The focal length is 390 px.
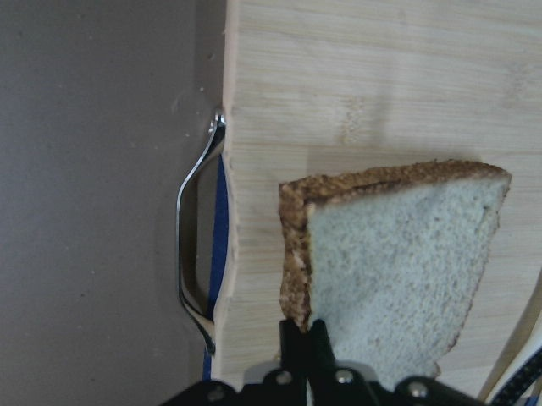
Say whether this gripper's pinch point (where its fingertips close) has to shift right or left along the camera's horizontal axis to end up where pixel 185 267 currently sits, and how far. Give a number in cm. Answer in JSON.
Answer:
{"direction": "left", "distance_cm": 5.3}

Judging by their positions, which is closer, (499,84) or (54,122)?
(54,122)

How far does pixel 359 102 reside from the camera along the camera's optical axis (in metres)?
0.158

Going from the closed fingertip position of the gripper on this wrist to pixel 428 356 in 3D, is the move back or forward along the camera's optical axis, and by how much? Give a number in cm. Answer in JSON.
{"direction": "forward", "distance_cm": 4.0}

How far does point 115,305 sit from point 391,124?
0.148 metres

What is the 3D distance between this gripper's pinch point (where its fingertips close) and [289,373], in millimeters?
48

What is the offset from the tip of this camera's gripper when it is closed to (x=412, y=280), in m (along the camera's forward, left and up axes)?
(0.012, -0.049, 0.025)

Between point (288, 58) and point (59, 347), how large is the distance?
16.5cm

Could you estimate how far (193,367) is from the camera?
0.674 feet

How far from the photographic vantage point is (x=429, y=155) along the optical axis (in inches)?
6.91

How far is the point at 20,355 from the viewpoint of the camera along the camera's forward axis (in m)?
0.179

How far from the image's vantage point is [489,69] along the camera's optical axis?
6.54 inches

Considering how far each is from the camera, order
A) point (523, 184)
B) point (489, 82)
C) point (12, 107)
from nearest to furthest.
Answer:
point (12, 107) < point (489, 82) < point (523, 184)

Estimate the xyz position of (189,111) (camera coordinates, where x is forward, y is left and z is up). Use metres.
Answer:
(0.155, 0.034, 0.035)

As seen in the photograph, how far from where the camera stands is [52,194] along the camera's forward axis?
155mm

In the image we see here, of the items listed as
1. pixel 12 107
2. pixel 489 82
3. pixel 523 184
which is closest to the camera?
pixel 12 107

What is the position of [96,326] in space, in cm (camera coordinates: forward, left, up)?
(18.2, 8.4, -5.9)

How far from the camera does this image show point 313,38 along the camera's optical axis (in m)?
0.145

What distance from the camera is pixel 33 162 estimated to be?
14.9 cm

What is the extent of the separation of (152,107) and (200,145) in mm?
23

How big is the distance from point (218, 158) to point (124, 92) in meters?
0.043

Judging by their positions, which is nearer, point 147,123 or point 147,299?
point 147,123

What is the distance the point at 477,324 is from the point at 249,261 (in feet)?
0.478

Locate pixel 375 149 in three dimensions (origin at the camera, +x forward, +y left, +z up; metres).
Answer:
(0.168, -0.043, 0.022)

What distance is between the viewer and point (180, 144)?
0.159 metres

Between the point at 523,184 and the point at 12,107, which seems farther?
the point at 523,184

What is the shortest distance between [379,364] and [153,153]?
14.1 centimetres
